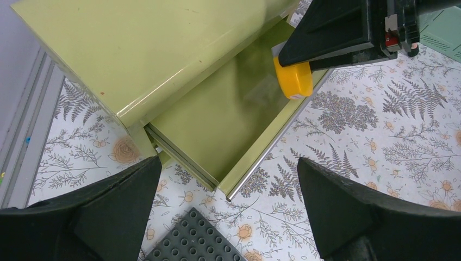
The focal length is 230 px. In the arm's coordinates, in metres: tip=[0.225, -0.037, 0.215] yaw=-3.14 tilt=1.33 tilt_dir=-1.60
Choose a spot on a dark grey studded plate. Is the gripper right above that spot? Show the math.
Dark grey studded plate: pixel (194, 242)
Spot straight below the gripper: (220, 187)
Offset right in the image ≈ -0.024 m
Offset up in the image ≈ -0.043 m
Image right, in the arm's axes = (cos(yaw), sin(yaw)) = (cos(-3.14), sin(-3.14)) = (-1.000, -0.002)
Image up, in the arm's axes = (-sin(yaw), cos(yaw)) = (0.002, -1.000)
Move = offset right × image right + offset up × image up = -0.024 × (-1.000, -0.002) + (-0.043) × (0.002, -1.000) = (0.024, 0.043) m
Target = tip + move = (0.225, -0.037) + (0.024, 0.043) = (0.249, 0.006) m
Length of the move = √(0.024² + 0.043²) = 0.049 m
Lined up (within 0.02 m)? 0.049 ≥ 0.02, so no
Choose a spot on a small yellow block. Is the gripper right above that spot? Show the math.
Small yellow block: pixel (293, 74)
Spot straight below the gripper: (220, 187)
Offset right in the image ≈ 0.062 m
Offset up in the image ≈ 0.093 m
Image right, in the arm's axes = (cos(yaw), sin(yaw)) = (cos(-3.14), sin(-3.14)) = (-1.000, -0.002)
Image up, in the arm's axes = (-sin(yaw), cos(yaw)) = (0.002, -1.000)
Move = offset right × image right + offset up × image up = 0.062 × (-1.000, -0.002) + 0.093 × (0.002, -1.000) = (-0.062, -0.093) m
Target = tip + move = (0.225, -0.037) + (-0.062, -0.093) = (0.163, -0.130) m
Length of the move = √((-0.062)² + (-0.093)²) = 0.112 m
Lined up (within 0.02 m)? 0.112 ≥ 0.02, so no
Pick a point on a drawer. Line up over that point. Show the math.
Drawer: pixel (219, 129)
Spot straight below the gripper: (220, 187)
Offset right in the image ≈ 0.001 m
Offset up in the image ≈ 0.087 m
Image right, in the arm's axes = (cos(yaw), sin(yaw)) = (cos(-3.14), sin(-3.14)) = (-1.000, -0.002)
Image up, in the arm's axes = (-sin(yaw), cos(yaw)) = (0.002, -1.000)
Move = offset right × image right + offset up × image up = 0.001 × (-1.000, -0.002) + 0.087 × (0.002, -1.000) = (-0.001, -0.087) m
Target = tip + move = (0.225, -0.037) + (-0.001, -0.087) = (0.224, -0.124) m
Length of the move = √((-0.001)² + (-0.087)²) = 0.087 m
Lined up already (within 0.02 m)? 0.087 ≥ 0.02, so no
